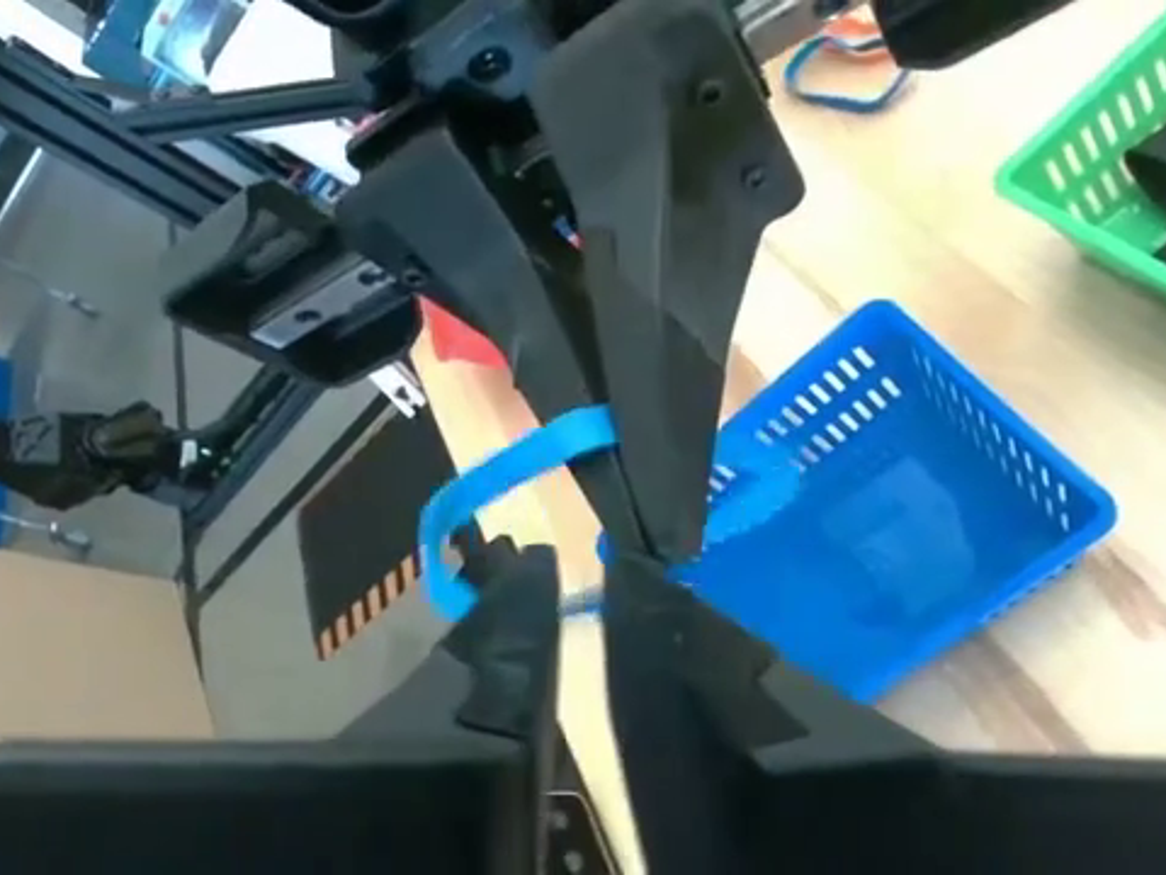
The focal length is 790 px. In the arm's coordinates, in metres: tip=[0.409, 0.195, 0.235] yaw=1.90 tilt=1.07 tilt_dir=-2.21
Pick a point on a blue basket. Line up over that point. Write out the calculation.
Blue basket: at (941, 514)
Where the gripper would land: (1059, 716)
Gap right in the picture ≈ -0.019 m
Gap up in the picture ≈ 0.075 m
Picture right, in the arm's axes = (cos(yaw), sin(yaw)) = (cos(1.90), sin(1.90)) = (-0.323, 0.946)
Picture up, in the arm's axes = (-sin(yaw), cos(yaw)) = (-0.946, -0.323)
Move = gap right × picture right + gap up × picture up = -0.019 × (-0.323, 0.946) + 0.075 × (-0.946, -0.323) = (-0.065, -0.042) m
New position = tip + move = (0.409, 0.195) + (-0.065, -0.042) = (0.344, 0.153) m
Length of the move = √((-0.065)² + (-0.042)²) = 0.077 m
Already lined up (within 0.02 m)? 0.077 ≥ 0.02, so no
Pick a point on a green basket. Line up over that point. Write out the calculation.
Green basket: at (1067, 181)
Where the gripper would land: (1059, 716)
Gap right in the picture ≈ 0.057 m
Gap up in the picture ≈ 0.176 m
Picture right, in the arm's axes = (cos(yaw), sin(yaw)) = (cos(1.90), sin(1.90)) = (-0.323, 0.946)
Picture up, in the arm's axes = (-sin(yaw), cos(yaw)) = (-0.946, -0.323)
Move = gap right × picture right + gap up × picture up = 0.057 × (-0.323, 0.946) + 0.176 × (-0.946, -0.323) = (-0.185, -0.003) m
New position = tip + move = (0.409, 0.195) + (-0.185, -0.003) = (0.224, 0.192) m
Length of the move = √((-0.185)² + (-0.003)²) = 0.185 m
Already lined up (within 0.02 m)? 0.185 ≥ 0.02, so no
